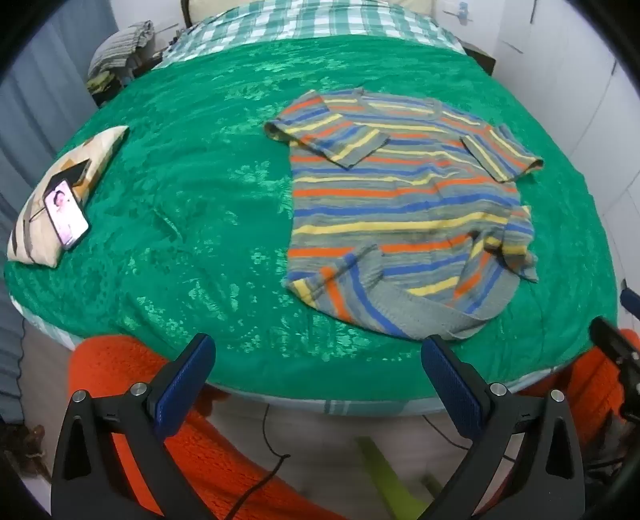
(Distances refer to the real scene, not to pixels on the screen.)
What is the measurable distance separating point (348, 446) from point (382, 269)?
60.3cm

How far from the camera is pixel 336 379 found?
0.704 ft

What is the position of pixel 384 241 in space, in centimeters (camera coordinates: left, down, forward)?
(-7.5, -2.5, 26.5)

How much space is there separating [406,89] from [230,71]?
51.7 centimetres

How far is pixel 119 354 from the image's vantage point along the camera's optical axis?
6.99 inches

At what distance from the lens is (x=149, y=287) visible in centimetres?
25.0

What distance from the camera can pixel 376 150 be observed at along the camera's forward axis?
1.100 feet

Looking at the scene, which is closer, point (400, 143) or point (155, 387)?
point (155, 387)

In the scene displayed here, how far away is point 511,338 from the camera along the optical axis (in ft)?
0.70

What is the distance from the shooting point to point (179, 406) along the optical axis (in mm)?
69

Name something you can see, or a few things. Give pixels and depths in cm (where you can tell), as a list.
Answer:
- small striped sweater (404, 208): 28.2 cm
- green blanket (200, 200): 30.8 cm
- patterned pillow (41, 235)
- lit phone (66, 218)
- cable (277, 465)

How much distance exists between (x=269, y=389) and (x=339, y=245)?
166 millimetres

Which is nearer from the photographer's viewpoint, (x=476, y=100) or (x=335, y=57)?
(x=476, y=100)

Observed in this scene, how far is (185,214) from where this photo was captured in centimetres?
29.9

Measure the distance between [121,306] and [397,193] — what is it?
1.264ft

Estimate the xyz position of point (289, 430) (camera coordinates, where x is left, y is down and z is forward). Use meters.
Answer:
(0.079, 0.482, 0.593)

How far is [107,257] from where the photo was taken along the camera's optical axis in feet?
0.91

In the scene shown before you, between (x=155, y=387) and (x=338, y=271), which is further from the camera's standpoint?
(x=338, y=271)
